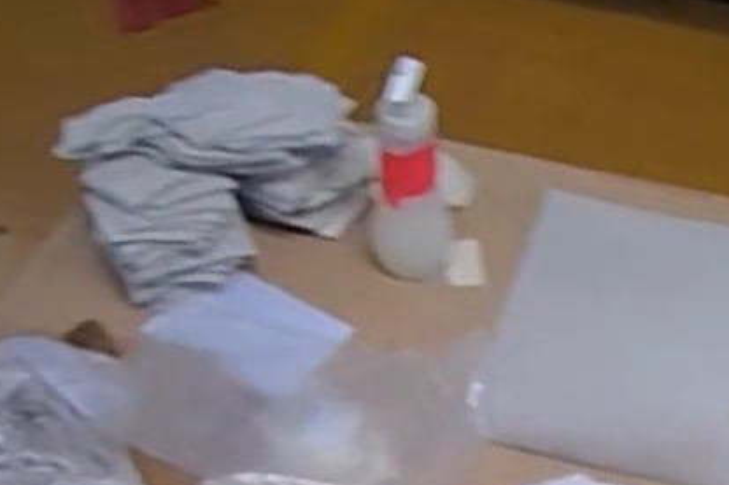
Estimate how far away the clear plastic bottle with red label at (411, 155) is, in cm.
108.3
